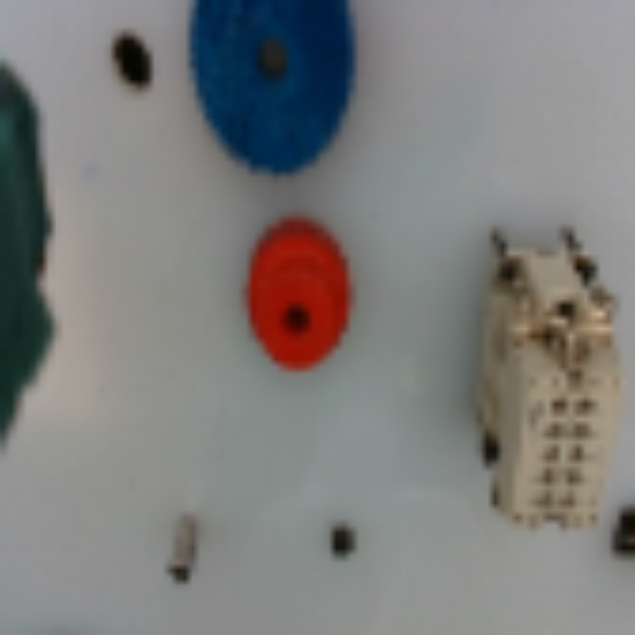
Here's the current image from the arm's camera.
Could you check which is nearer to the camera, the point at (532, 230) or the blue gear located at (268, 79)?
blue gear located at (268, 79)

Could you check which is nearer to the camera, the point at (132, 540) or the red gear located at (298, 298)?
red gear located at (298, 298)

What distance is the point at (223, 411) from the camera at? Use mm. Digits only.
342

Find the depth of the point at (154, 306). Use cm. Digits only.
32.7

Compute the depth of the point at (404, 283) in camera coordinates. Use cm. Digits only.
31.0

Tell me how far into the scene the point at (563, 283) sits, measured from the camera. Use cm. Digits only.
25.4

